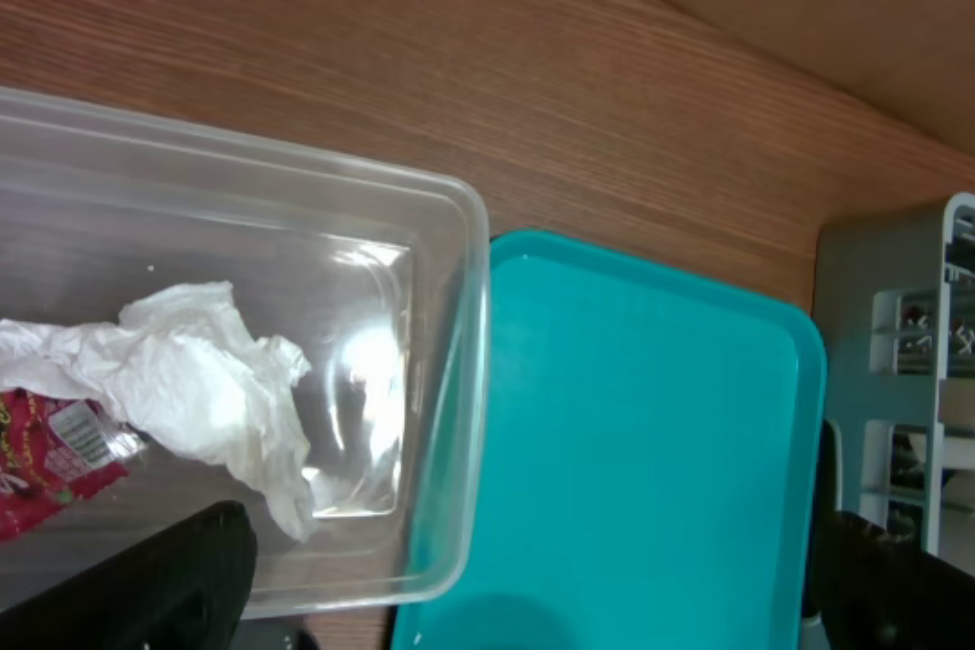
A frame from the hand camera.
Input: Tell me the along-axis distance from the gripper's tips to the tissue.
Output: The tissue is 0.152 m ahead.
Input: From the jaws, how far left or right is the tissue?
Output: It's 0.159 m to the left.
Input: Estimate the left/right move needed to align the gripper with the teal tray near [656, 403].
Output: 0.085 m to the right, roughly.
